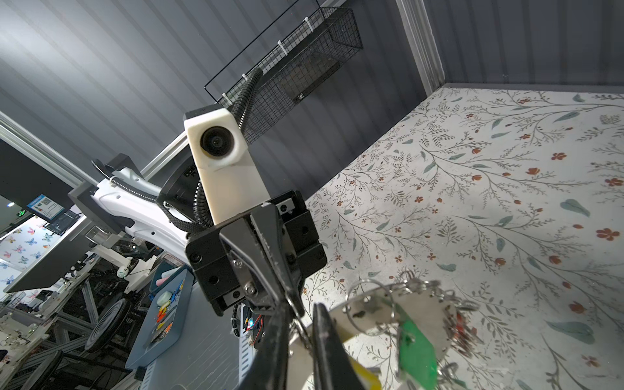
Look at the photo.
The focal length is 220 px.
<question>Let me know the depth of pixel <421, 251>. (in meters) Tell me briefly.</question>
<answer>The camera is separated from pixel <421, 251> by 0.390 m.</answer>
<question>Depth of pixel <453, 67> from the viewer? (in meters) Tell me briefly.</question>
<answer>In this image, the depth of pixel <453, 67> is roughly 0.666 m.</answer>
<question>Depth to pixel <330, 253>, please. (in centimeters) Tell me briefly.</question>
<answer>The camera is separated from pixel <330, 253> by 52.0 cm.</answer>
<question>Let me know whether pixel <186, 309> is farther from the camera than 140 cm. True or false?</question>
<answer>False</answer>
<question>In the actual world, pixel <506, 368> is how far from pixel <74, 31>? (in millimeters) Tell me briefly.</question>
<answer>A straight line from pixel <506, 368> to pixel <74, 31> would be 961 mm long.</answer>
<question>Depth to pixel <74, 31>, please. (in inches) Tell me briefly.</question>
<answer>Seen from the camera, pixel <74, 31> lies at a depth of 19.9 in.</answer>
